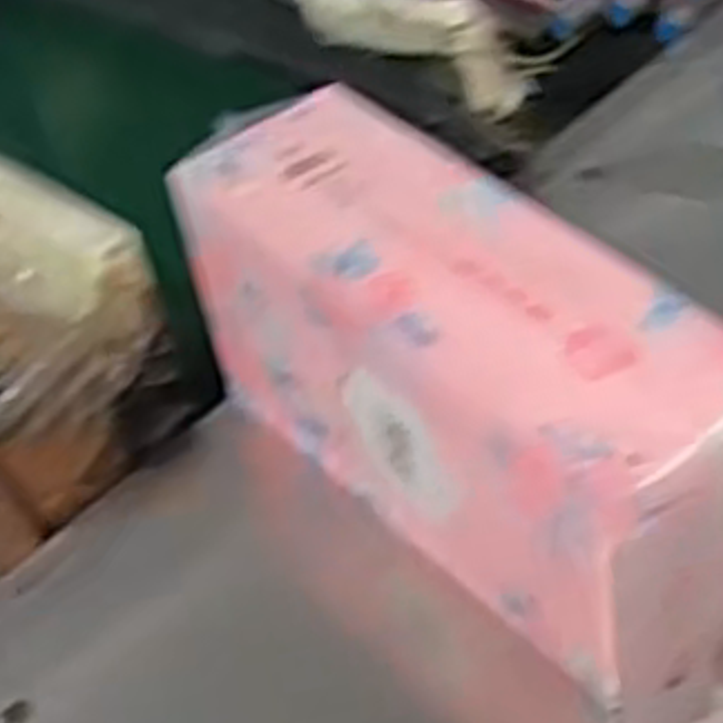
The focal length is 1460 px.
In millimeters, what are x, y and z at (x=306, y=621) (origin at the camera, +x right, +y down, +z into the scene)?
(-27, 129, 726)

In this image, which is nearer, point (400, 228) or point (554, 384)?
point (554, 384)

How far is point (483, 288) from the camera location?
21.01 inches

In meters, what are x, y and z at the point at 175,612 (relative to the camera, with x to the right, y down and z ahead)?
(-0.084, 0.114, 0.669)

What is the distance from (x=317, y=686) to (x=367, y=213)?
0.854ft

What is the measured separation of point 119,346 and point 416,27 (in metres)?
0.23

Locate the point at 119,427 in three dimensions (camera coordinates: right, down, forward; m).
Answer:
(-0.112, 0.031, 0.691)

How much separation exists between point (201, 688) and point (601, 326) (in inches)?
10.78

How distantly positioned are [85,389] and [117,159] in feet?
1.30

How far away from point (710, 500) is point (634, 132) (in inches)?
13.67

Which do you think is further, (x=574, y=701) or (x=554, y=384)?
(x=574, y=701)

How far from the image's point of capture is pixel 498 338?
517 millimetres

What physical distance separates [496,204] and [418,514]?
0.13 metres

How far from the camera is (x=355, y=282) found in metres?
0.55

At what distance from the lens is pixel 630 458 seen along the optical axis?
0.47 m

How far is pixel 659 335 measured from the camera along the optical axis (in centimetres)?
50.9

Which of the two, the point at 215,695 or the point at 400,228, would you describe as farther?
the point at 215,695

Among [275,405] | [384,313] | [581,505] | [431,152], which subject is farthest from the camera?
[275,405]

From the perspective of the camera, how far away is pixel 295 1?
82.9 cm

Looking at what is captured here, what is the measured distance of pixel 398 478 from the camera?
23.08 inches

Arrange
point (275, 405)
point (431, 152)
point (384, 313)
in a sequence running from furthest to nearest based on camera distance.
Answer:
point (275, 405) → point (431, 152) → point (384, 313)

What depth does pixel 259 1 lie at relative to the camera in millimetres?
867

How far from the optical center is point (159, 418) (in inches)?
28.57
